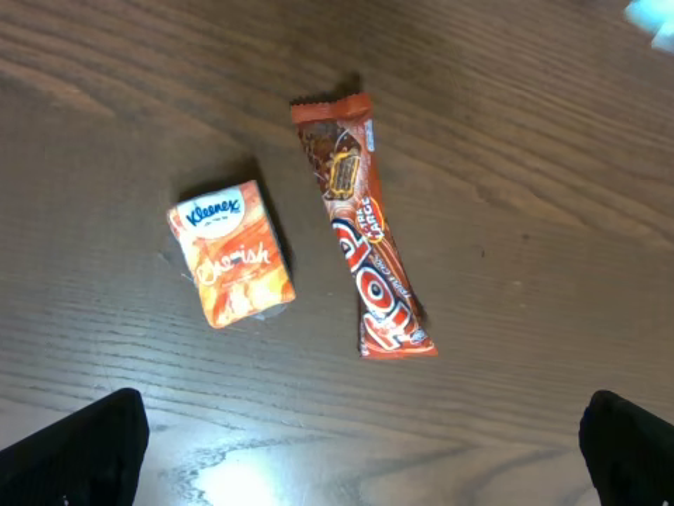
What is the current distance between the fingertips and the long orange-brown snack bar at (x=333, y=124)? Answer: roughly 21.6 centimeters
How far ahead of the fingertips is the small orange tissue pack, measured along the gripper's pointing direction? Answer: 16.7 centimeters along the approach axis.
How far to the left or right of where the gripper is pointing is the small orange tissue pack? Answer: It comes to 7.9 centimeters to the left.
